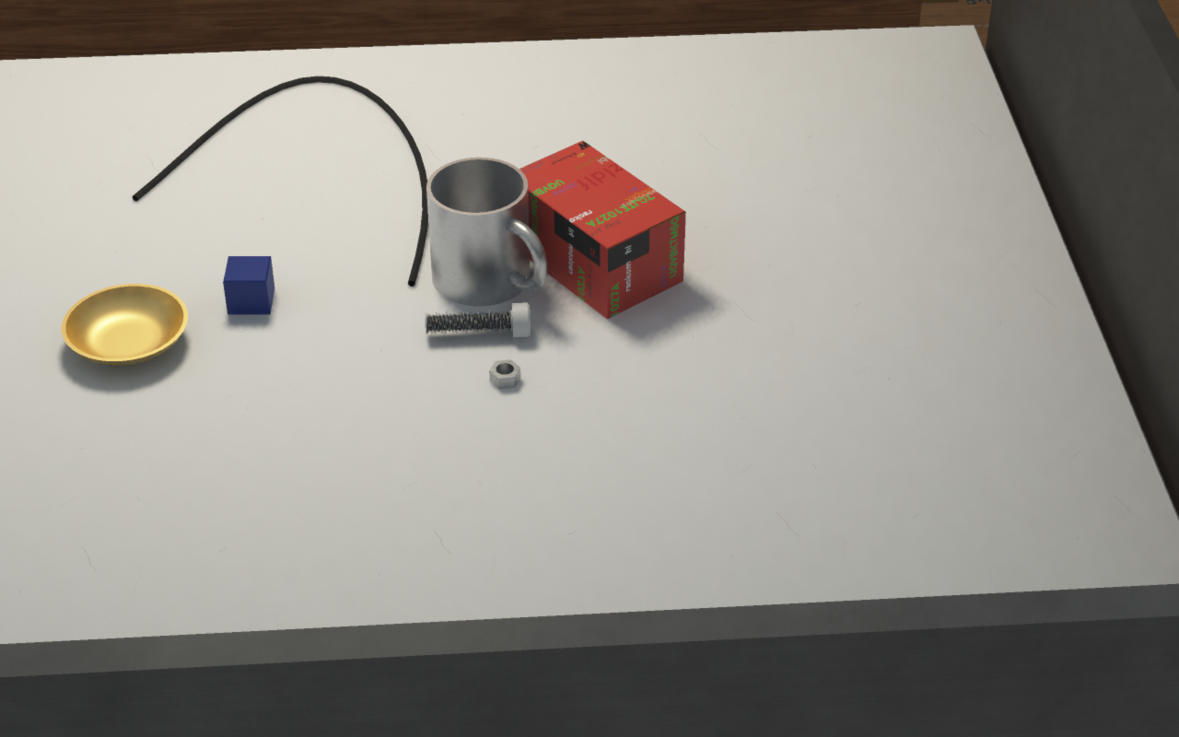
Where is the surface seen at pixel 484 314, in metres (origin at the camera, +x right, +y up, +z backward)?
(-0.075, 0.039, -1.506)

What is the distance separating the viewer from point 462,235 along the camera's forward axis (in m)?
1.502

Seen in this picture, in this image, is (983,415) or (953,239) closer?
(983,415)

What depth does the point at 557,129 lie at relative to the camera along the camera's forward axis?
1723 millimetres

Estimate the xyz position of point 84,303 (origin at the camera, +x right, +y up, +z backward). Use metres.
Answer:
(-0.366, 0.047, -1.514)

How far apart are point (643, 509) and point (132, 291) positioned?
0.427 metres

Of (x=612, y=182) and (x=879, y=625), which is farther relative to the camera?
(x=612, y=182)

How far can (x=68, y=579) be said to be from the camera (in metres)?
1.324

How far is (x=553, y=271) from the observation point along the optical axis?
1.563m

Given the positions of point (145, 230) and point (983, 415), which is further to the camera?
point (145, 230)

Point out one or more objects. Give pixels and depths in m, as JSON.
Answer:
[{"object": "cube", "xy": [249, 285], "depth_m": 1.515}, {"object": "nut", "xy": [502, 369], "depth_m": 1.478}]

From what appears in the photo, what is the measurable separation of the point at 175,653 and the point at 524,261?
25.97 inches

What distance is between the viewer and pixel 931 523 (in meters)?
1.364

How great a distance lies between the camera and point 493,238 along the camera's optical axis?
4.935ft

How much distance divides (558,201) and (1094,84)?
1.351 feet

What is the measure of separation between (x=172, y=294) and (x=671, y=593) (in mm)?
454

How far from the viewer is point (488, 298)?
1.538 metres

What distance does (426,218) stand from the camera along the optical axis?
1617 millimetres
